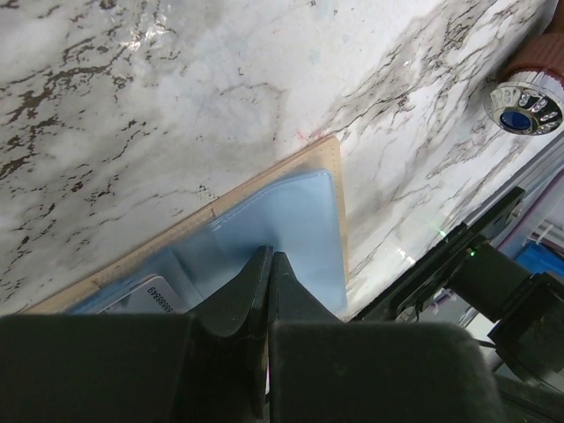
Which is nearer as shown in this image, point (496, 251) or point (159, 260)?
point (159, 260)

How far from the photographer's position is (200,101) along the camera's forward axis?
0.317 ft

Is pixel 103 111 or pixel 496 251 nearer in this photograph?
pixel 103 111

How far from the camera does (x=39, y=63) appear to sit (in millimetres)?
70

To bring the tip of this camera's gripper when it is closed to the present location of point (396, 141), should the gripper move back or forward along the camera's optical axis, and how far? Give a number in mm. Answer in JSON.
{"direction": "forward", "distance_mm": 22}

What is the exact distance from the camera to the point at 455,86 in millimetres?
174

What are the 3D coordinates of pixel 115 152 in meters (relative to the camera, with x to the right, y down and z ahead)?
(-0.044, -0.017, 0.091)

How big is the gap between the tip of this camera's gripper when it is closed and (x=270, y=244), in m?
0.006

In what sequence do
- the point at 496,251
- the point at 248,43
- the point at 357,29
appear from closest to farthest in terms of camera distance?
1. the point at 248,43
2. the point at 357,29
3. the point at 496,251

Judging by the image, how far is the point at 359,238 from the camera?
208 millimetres

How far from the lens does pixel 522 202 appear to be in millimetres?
394

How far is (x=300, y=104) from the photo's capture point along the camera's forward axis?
0.119 metres

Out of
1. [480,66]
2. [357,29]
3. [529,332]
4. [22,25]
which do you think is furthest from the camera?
[529,332]

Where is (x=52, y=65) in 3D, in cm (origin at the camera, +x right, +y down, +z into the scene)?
(-4.9, -3.2, 7.2)

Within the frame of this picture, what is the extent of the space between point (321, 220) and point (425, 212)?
0.409 feet

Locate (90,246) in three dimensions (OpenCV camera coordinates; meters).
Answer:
(-0.058, 0.009, 0.102)

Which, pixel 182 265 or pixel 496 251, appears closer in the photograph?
pixel 182 265

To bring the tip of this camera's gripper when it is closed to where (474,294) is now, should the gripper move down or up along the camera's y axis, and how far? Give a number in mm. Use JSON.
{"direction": "down", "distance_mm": 61}

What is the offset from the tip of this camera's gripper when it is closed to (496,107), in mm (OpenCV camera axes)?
(120, -77, 35)

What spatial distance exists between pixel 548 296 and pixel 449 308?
8.89 inches

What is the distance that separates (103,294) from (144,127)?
0.057 meters

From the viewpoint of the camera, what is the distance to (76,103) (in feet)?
0.257

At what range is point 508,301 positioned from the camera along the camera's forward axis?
1.060 feet

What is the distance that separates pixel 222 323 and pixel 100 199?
5.3 cm

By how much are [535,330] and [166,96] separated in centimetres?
34.4

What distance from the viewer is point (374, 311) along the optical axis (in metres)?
0.316
